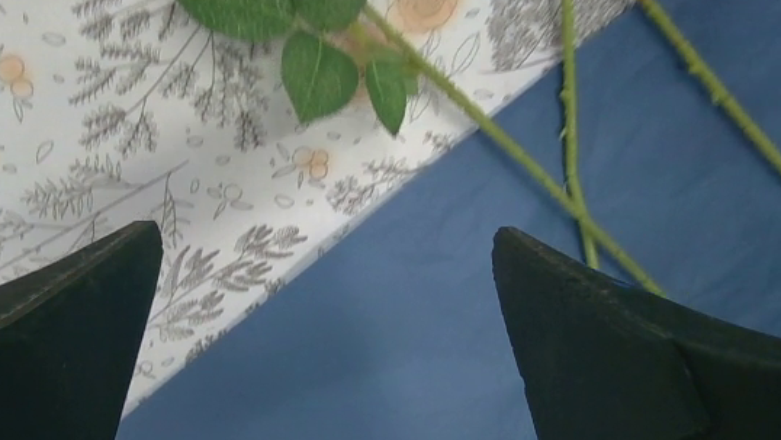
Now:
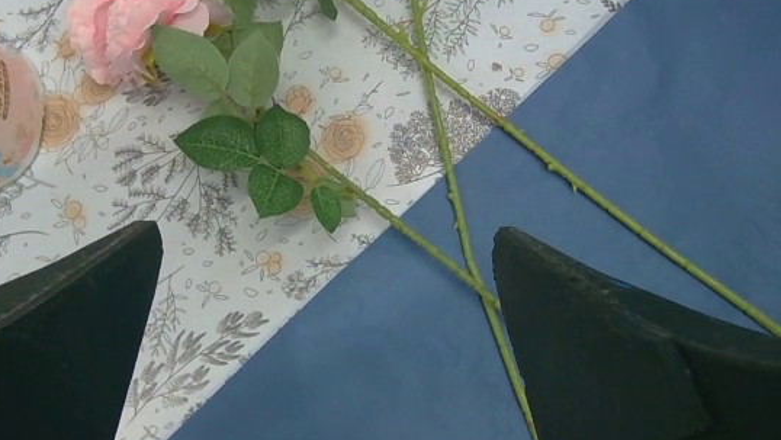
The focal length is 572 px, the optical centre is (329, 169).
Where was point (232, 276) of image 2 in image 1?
[259, 179]
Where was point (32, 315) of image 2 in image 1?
on the gripper
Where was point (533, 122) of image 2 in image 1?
[679, 6]
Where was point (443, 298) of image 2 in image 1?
[532, 221]
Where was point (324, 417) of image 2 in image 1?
[373, 354]
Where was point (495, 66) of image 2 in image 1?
out of view
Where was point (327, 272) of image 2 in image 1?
[389, 180]
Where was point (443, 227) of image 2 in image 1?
[544, 135]
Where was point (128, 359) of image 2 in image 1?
on the gripper
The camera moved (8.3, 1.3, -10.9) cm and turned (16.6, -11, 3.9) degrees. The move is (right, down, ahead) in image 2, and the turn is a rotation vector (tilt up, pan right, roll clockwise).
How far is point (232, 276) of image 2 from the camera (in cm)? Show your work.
In image 1: (259, 179)
Lens distortion: small
With the camera's turn undone = (259, 179) rotated by (-16.6, 11, -3.9) degrees = (376, 352)
Parallax in x = 376 - 232 = 144 px
Pixels from centre = 376 - 329 = 47 px
Depth = (focal length · move right - pixels from centre · move ahead) / parallax = (572 · 8.3 - 47 · (-10.9)) / 144 = (4747.6 - (-512.3)) / 144 = 5259.9 / 144 = 36.5 cm
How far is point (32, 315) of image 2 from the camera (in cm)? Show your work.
In image 1: it moves with the camera, so can't triangulate
Depth by eye ≈ 8.7 cm
